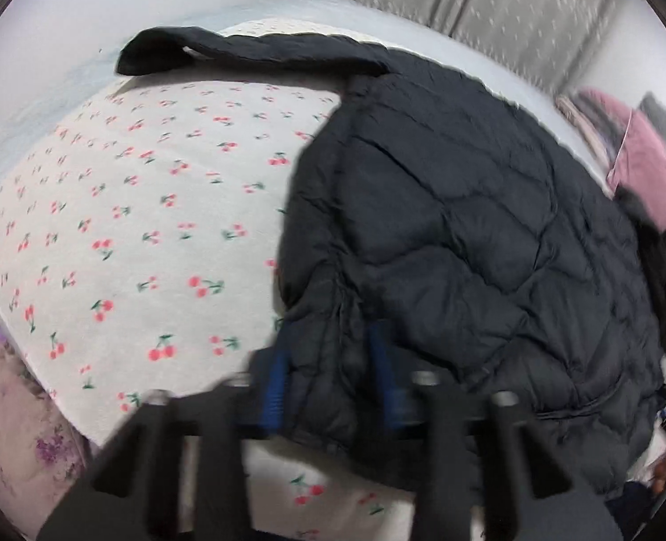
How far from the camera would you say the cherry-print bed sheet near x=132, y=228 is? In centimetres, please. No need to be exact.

14 cm

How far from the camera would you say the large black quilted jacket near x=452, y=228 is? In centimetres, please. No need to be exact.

15 cm

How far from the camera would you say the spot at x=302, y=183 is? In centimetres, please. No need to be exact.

16 cm

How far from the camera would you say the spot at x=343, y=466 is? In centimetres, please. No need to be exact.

11 cm

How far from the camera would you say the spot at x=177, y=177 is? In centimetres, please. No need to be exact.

16 cm

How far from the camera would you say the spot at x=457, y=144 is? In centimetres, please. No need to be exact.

21 cm

